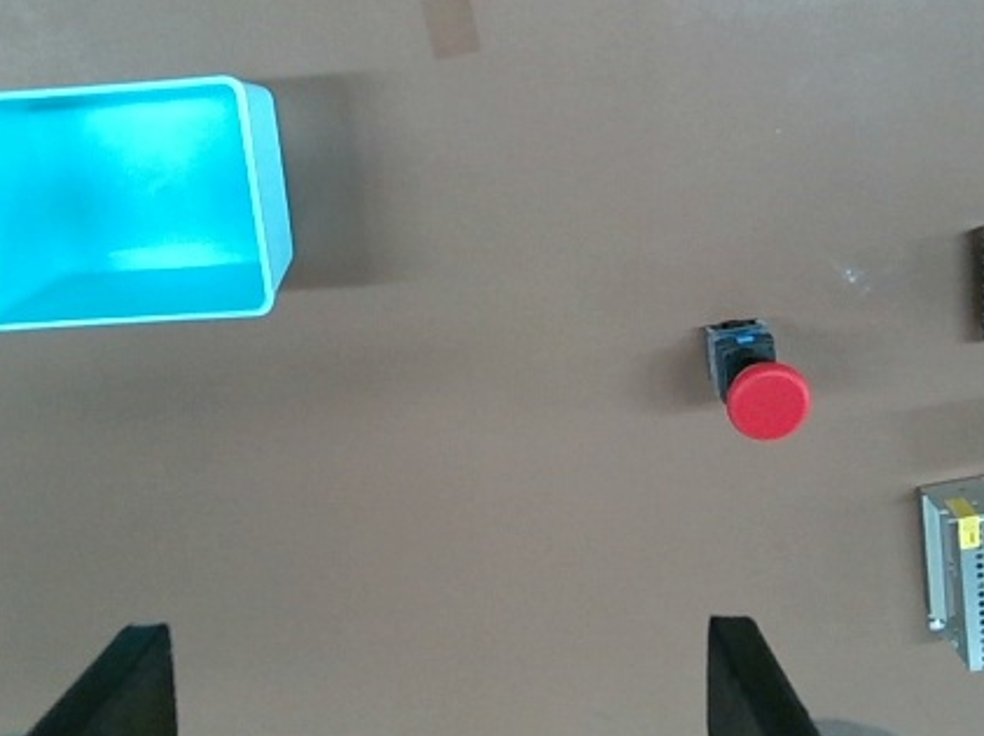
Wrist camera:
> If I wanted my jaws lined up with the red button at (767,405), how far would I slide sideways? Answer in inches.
Best guess: 5.2 in right.
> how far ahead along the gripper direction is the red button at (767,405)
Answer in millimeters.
258 mm ahead.
